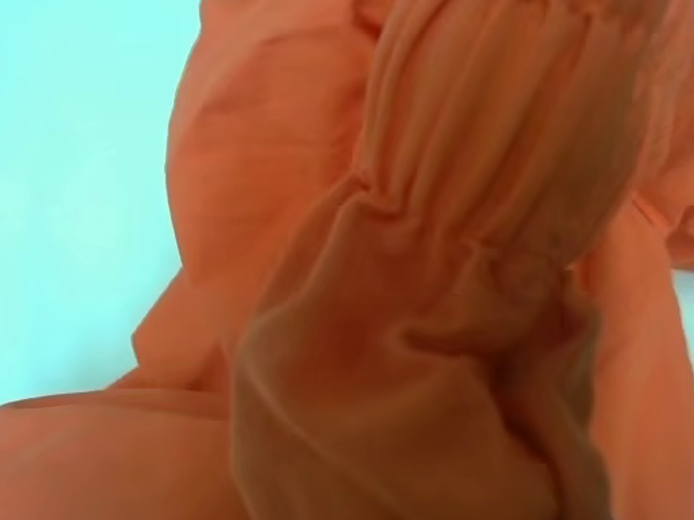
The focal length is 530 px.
Prompt: Report the depth value at the spot at (487, 488). A rough figure will do. Write numbers in words.
Response: Eight centimetres

Prompt: the depth at the spot at (658, 352)? A rough figure will do. Write numbers in words.
Response: Twelve centimetres

Prompt: Which is nearer in depth, the spot at (41, 292) or the spot at (608, 444)?
Response: The spot at (608, 444)

Prompt: How far does the spot at (658, 352) sit from the spot at (388, 448)? A rough figure will do. Write numbers in words.
Response: Eight centimetres

Prompt: How far is the spot at (41, 292) from the spot at (542, 202)? A rough figure will do. Write numbers in words.
Response: Seventeen centimetres

Prompt: Please verify whether the lens is less than 4 centimetres from the spot at (388, 448). (yes/no)
Response: No

